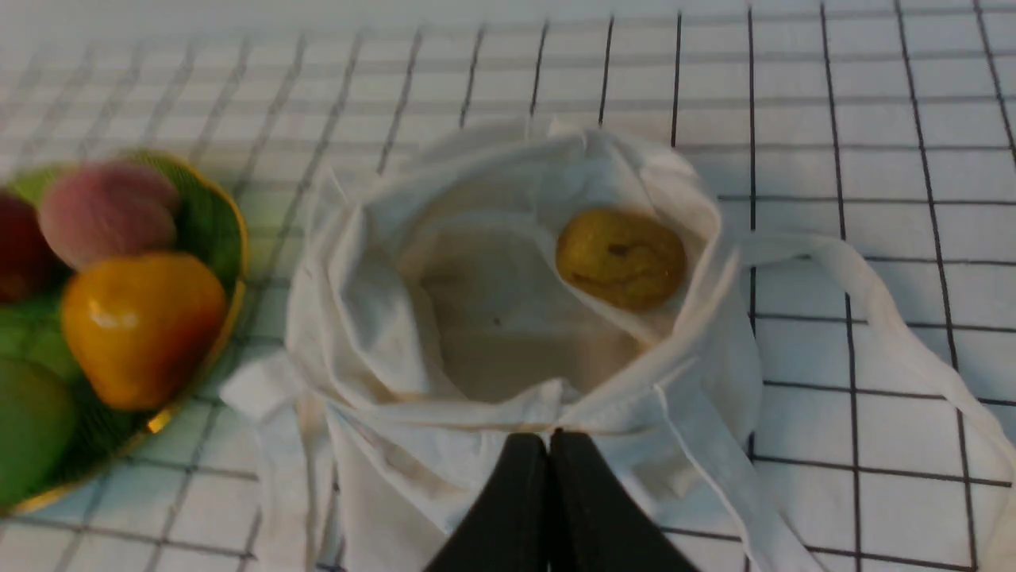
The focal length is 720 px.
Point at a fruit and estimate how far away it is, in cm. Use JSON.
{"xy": [621, 258], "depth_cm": 37.2}
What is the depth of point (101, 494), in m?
0.398
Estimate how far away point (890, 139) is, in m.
0.460
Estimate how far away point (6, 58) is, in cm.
62.0
